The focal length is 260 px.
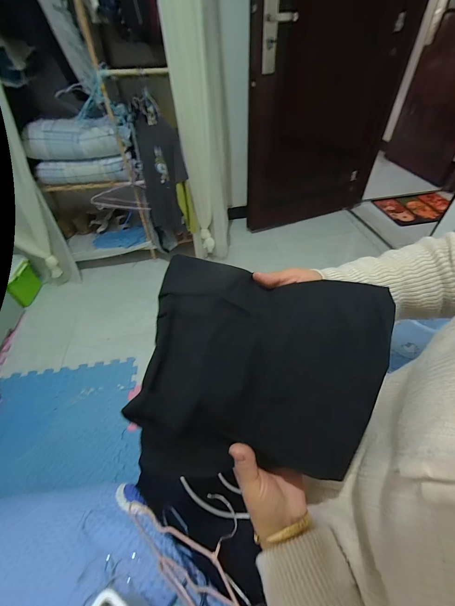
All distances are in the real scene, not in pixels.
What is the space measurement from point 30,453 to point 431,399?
117.1 cm

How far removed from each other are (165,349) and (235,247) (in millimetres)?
1560

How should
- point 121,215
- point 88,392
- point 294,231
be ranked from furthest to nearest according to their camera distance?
point 294,231 > point 121,215 > point 88,392

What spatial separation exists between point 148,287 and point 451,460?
145.6cm

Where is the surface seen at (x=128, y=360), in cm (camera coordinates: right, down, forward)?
(-43.2, 25.3, 115.6)

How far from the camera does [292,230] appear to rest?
1.83m

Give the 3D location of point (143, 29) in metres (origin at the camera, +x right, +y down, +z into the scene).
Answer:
(-0.293, -0.950, 0.917)

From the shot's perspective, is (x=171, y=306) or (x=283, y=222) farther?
(x=283, y=222)

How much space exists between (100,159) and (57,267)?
584mm

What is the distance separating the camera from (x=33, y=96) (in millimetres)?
1041

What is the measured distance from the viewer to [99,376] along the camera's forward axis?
3.631 feet

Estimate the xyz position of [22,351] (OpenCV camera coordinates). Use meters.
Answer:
(-0.946, 0.227, 1.220)

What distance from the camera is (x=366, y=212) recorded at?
6.443ft

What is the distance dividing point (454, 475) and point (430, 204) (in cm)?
246.3

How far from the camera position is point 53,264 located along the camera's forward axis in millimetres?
1343

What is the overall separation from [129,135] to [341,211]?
1510 millimetres

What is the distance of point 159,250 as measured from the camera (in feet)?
5.03

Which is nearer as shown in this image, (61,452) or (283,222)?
(61,452)

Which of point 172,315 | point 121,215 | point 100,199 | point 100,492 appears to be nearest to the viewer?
point 172,315

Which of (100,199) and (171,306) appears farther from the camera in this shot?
(100,199)

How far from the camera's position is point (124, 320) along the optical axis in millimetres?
1299

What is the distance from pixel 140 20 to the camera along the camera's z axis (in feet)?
2.91

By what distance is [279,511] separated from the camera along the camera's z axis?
10.03 inches
